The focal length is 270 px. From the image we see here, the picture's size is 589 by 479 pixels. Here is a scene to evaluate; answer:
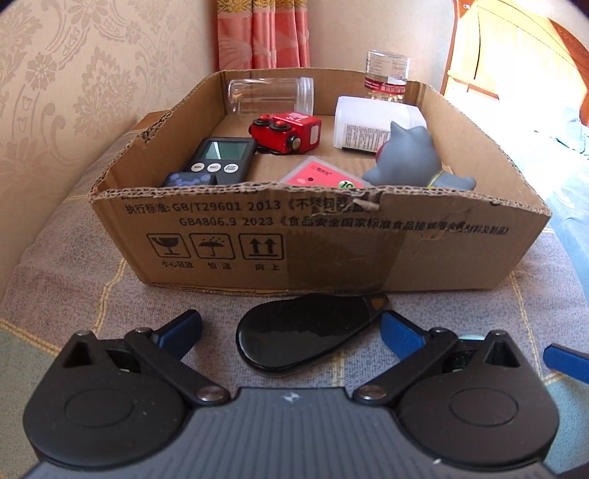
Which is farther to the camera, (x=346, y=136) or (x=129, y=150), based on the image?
(x=346, y=136)

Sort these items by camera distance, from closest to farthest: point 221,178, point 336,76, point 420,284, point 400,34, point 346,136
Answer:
point 420,284 → point 221,178 → point 346,136 → point 336,76 → point 400,34

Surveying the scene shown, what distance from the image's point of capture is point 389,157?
17.0 cm

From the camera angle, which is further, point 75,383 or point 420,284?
point 420,284

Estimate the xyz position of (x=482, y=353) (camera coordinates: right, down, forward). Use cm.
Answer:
(6.1, 3.4, 6.7)

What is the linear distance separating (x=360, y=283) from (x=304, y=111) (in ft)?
0.64

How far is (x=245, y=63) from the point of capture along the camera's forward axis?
0.64 metres

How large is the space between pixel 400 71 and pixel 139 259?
0.28m

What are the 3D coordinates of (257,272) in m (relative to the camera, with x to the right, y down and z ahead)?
(-0.018, 0.013, 0.143)

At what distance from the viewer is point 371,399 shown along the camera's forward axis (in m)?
0.06

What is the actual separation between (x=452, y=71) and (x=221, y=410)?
136.1 cm

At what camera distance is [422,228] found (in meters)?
0.11

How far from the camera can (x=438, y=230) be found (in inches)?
4.53

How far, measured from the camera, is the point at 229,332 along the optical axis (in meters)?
0.15

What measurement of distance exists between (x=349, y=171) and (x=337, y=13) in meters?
1.20

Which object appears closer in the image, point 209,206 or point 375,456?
point 375,456

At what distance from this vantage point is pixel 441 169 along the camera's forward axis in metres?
0.16

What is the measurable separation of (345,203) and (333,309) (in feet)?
0.21

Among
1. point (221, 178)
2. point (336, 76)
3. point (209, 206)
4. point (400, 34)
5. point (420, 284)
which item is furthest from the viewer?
point (400, 34)

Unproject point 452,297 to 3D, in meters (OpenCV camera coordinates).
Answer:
(0.107, 0.033, 0.158)

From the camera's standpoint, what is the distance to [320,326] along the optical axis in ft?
0.46

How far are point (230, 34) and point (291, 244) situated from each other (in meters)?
0.75

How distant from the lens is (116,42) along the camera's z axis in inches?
9.92
